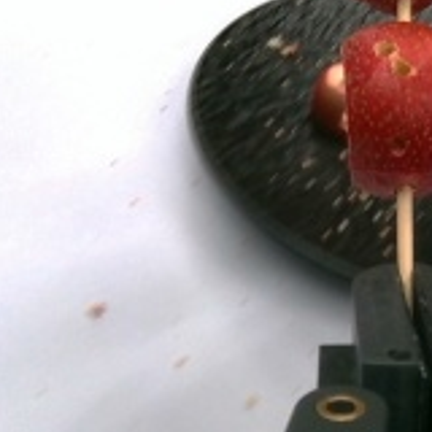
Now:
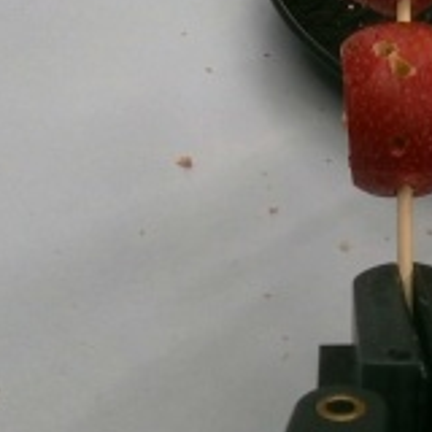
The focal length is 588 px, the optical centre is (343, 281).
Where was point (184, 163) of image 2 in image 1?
[96, 310]
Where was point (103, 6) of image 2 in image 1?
[37, 135]
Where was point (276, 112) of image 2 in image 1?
[198, 246]
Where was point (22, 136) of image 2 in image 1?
out of view
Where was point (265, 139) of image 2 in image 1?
[183, 278]
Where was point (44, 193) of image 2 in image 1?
out of view
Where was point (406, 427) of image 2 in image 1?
on the gripper
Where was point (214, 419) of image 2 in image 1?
out of view
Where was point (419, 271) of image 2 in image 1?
on the gripper
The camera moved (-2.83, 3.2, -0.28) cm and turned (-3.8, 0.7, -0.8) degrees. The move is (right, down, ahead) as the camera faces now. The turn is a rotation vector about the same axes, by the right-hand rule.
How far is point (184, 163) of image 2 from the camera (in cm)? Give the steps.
In image 1: (96, 310)
Lens distortion: small
Corrected for the turn = (96, 310) rotated by (3.8, -0.7, 0.8) degrees = (88, 268)
Disparity in y = 268 - 163 = 105 px
Pixels from centre = 268 - 281 = -13 px
Depth = (focal length · move down - pixels from centre · move ahead) / disparity = (588 · 3.2 - (-13) · (-0.28)) / 105 = (1881.6 - 3.64) / 105 = 1877.96 / 105 = 17.9 cm
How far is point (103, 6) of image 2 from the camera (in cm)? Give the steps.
In image 1: (37, 135)
Lens distortion: small
Corrected for the turn = (37, 135) rotated by (3.8, -0.7, 0.8) degrees = (24, 87)
Disparity in y = 87 - 6 = 81 px
Pixels from centre = 87 - 281 = -194 px
Depth = (focal length · move down - pixels from centre · move ahead) / disparity = (588 · 3.2 - (-194) · (-0.28)) / 81 = (1881.6 - 54.32) / 81 = 1827.28 / 81 = 22.6 cm
